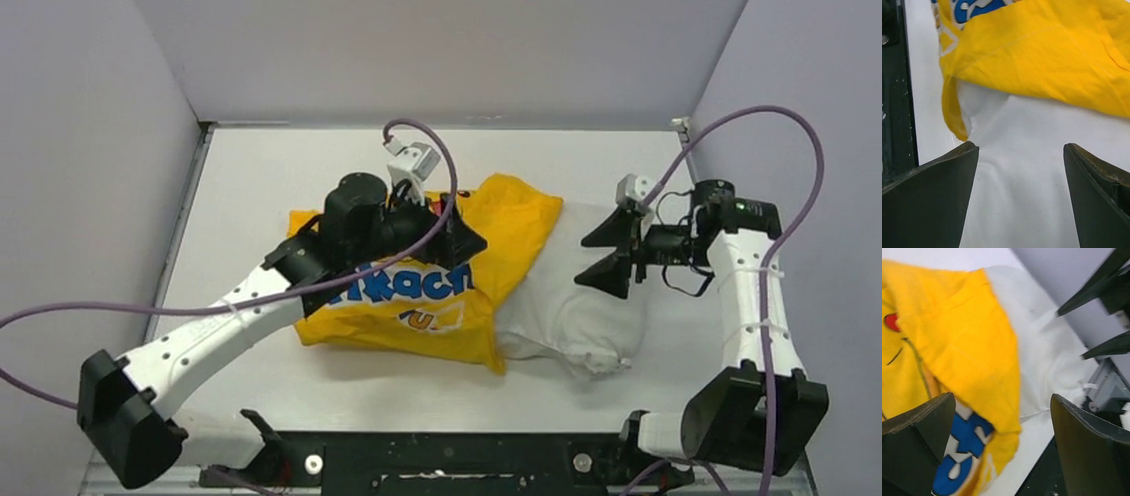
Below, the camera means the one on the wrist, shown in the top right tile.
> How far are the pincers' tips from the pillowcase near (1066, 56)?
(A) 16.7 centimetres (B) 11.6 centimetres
(B) 11.6 centimetres
